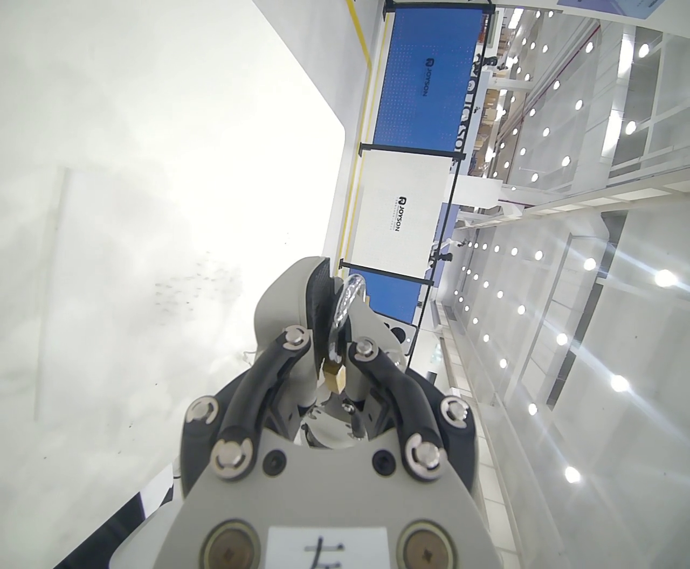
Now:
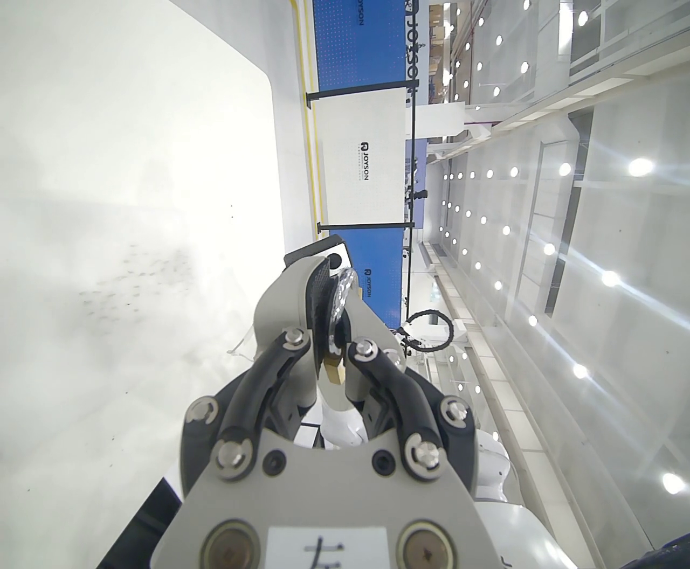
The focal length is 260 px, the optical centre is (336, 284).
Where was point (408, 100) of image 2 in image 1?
[452, 169]
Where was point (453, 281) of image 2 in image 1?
[457, 347]
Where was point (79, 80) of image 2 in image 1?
[211, 103]
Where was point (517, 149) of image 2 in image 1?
[546, 235]
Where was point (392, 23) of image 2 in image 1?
[452, 99]
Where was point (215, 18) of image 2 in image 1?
[301, 62]
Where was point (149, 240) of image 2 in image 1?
[220, 250]
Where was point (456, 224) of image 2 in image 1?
[471, 292]
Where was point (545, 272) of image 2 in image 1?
[553, 361]
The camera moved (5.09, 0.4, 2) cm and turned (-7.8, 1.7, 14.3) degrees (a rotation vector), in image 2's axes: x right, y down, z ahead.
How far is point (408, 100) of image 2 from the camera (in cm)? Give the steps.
In image 1: (452, 169)
Lens distortion: small
Corrected for the turn = (452, 169) rotated by (7.8, -1.7, -14.3) degrees = (413, 99)
Shift in x = 413 − 408 = 5 px, too small to triangulate
Depth by eye ≈ 267.7 cm
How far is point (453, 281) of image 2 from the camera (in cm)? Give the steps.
In image 1: (457, 347)
Lens distortion: small
Corrected for the turn = (457, 347) rotated by (7.8, -1.7, -14.3) degrees = (453, 281)
Shift in x = 453 − 453 = 0 px, too small to triangulate
Depth by eye ≈ 703.0 cm
